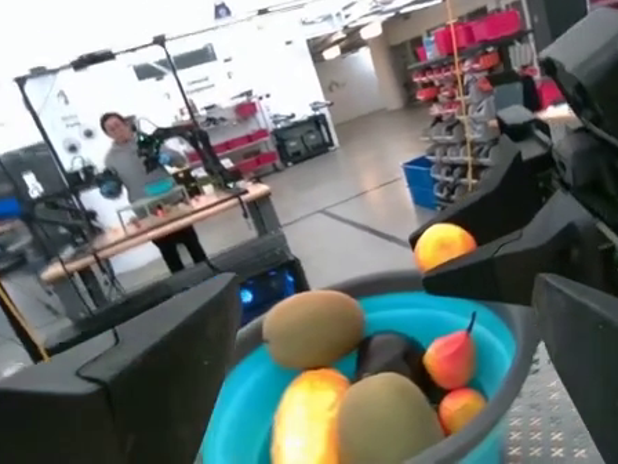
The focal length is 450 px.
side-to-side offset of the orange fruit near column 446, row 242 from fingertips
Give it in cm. 3.7cm to the right
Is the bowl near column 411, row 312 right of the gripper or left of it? right
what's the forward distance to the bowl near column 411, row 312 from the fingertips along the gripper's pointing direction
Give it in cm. about 18.6cm
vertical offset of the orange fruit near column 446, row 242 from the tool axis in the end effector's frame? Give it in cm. 3.0cm down
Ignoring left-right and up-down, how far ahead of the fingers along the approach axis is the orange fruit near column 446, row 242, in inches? about 4.2in
